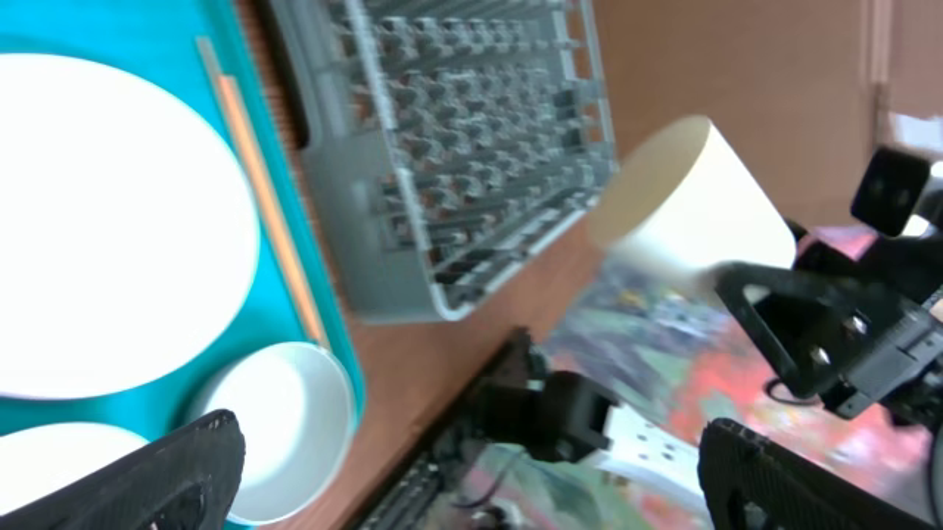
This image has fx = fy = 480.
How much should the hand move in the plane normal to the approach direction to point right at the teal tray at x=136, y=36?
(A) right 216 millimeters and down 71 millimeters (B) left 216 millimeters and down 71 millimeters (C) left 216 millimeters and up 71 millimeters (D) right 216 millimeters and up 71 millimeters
C
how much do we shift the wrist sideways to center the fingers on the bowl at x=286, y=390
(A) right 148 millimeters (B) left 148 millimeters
B
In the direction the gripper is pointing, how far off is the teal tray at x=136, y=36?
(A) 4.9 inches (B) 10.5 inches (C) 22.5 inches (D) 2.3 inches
B
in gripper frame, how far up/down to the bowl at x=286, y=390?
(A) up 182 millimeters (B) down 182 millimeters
B
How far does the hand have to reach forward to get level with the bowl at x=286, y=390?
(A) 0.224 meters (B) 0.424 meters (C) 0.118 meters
A
